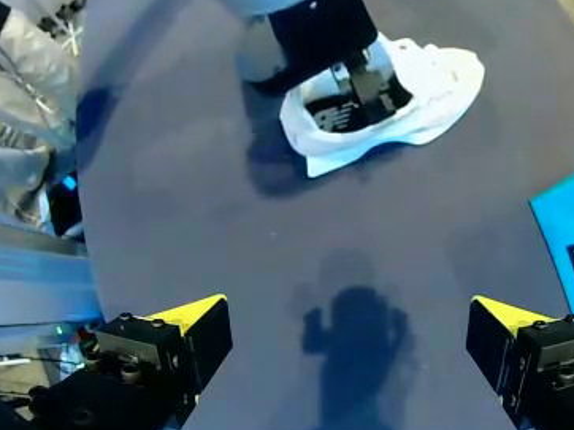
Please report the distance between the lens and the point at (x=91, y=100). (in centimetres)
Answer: Approximately 53.0 cm.
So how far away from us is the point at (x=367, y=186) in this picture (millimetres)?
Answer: 417 mm or so.
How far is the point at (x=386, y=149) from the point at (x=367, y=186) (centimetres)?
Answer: Roughly 5.6 cm.
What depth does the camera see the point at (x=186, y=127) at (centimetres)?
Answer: Close to 47.7 cm.
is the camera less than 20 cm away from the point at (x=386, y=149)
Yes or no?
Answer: no
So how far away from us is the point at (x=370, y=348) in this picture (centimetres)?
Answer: About 38.4 cm.
